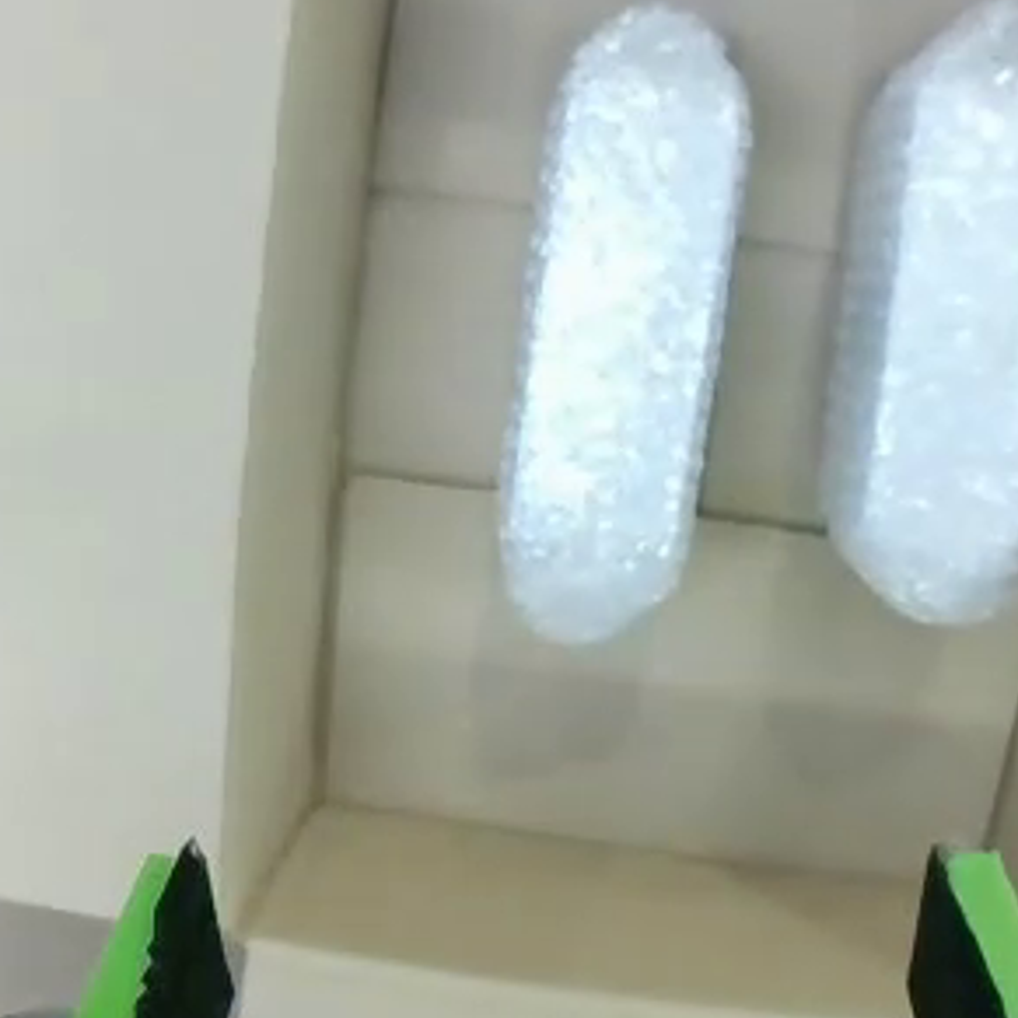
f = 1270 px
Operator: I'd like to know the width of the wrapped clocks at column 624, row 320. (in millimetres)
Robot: 55
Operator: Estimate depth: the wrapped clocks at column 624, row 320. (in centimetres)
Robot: 33.5
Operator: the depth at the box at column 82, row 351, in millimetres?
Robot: 320
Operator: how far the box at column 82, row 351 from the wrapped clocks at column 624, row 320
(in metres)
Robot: 0.144
